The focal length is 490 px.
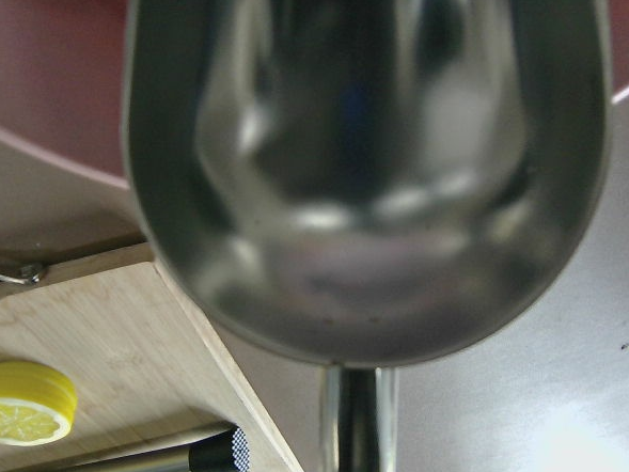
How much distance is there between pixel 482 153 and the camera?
119mm

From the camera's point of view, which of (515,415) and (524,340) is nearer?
(524,340)

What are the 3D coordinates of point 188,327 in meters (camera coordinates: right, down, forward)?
(-0.071, 0.051, 0.276)

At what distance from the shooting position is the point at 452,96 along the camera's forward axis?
12.2cm

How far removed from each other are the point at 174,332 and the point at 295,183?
18.6 cm

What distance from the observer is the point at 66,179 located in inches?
8.81

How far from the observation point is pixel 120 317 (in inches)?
10.41

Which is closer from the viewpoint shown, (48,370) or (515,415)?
(48,370)

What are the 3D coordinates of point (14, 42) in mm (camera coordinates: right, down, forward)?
(-78, -50, 126)

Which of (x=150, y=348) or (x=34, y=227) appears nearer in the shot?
(x=34, y=227)

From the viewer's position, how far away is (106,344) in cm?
27.8

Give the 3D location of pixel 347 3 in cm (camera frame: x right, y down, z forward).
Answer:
(0.8, -5.7, 12.0)

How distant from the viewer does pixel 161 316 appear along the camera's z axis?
0.267m

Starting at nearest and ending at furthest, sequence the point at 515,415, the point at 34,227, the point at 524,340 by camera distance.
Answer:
the point at 34,227, the point at 524,340, the point at 515,415

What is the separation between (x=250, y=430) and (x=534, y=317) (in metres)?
0.213

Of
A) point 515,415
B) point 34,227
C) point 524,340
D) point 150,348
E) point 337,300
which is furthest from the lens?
point 515,415

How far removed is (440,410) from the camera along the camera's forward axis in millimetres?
404

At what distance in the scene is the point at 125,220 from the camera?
24.3 cm

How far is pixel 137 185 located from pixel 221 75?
0.110 feet

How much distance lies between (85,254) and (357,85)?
191mm

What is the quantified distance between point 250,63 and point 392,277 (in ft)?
0.204

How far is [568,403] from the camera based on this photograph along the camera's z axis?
418 mm

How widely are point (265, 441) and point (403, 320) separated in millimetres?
301
